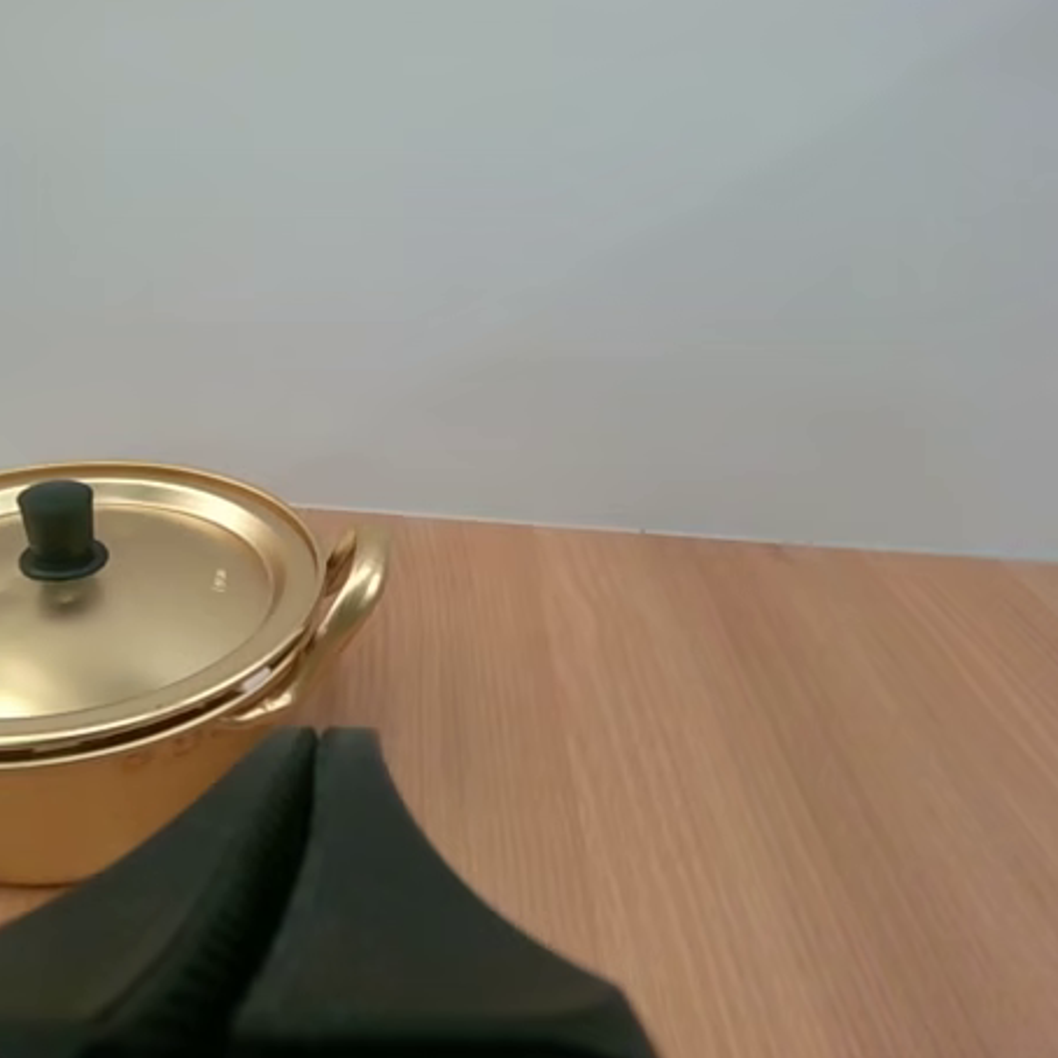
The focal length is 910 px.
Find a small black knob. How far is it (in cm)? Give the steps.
Location: (64, 551)
Opposite edges: (62, 480), (65, 578)
Size in pixels = √((65 − 62)² + (578 − 480)²) = 98 px
Physical size ≈ 3.0 cm
Distance = focal length × physical size ÷ size in pixels = 910 × 3.0 ÷ 98 = 27.9 cm
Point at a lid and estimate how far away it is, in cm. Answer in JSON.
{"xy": [43, 607], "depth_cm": 26.8}
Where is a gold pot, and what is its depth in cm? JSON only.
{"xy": [38, 679], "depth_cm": 23.9}
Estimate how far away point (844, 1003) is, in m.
0.259
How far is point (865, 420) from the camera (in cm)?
47.1
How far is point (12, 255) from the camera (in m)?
0.439
